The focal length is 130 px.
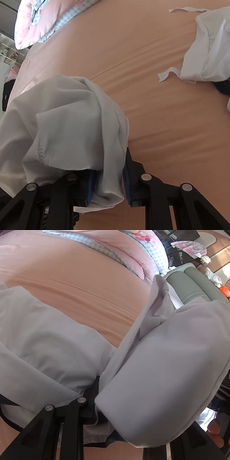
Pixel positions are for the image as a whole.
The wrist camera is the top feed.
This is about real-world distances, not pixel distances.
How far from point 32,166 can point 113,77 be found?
0.664 feet

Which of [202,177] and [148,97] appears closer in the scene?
[202,177]

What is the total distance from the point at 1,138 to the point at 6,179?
3.5 cm

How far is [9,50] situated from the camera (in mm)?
1773

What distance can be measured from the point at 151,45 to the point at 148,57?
0.029m

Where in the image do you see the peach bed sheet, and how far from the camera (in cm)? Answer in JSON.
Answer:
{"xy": [154, 56], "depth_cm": 20.1}

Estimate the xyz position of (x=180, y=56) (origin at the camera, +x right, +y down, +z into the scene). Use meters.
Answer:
(0.101, -0.090, 0.174)

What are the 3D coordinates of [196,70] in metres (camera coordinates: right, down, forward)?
(0.097, -0.053, 0.132)

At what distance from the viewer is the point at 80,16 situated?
520 mm

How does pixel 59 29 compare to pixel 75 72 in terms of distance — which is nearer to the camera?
pixel 75 72

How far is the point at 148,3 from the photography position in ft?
0.869

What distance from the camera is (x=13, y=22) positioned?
1521mm

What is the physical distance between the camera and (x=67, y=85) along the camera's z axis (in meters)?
0.092

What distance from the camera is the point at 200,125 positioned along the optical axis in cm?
13.4

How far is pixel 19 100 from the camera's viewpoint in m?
0.085

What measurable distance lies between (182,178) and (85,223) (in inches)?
6.92

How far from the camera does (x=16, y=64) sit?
1836mm

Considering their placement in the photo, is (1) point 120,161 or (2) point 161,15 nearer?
(1) point 120,161
